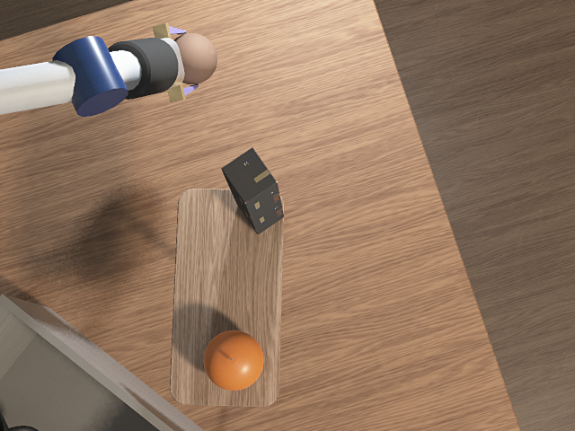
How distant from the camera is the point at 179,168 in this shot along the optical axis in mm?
1479

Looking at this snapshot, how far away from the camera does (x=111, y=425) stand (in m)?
1.416

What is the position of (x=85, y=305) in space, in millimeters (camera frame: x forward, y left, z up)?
(1449, 290, -130)

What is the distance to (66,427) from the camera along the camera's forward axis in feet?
4.650

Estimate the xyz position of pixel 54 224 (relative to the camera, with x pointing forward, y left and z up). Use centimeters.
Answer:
(147.0, 34.0, -1.2)

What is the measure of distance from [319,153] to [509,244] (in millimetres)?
843

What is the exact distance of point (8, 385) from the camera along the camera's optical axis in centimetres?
143.0

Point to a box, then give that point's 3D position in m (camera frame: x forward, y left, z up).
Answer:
(254,190), at (0.990, 0.032, 0.024)

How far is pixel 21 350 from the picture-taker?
4.682ft

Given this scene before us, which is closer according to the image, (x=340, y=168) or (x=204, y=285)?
(x=204, y=285)

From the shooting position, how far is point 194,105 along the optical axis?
58.81 inches

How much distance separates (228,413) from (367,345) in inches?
8.60

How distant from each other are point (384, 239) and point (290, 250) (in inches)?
5.34

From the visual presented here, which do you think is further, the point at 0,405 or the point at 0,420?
the point at 0,405

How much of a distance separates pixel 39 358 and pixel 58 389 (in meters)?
0.052

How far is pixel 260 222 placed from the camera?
3.699ft

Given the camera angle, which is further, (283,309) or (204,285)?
(283,309)

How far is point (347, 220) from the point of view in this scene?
57.41 inches
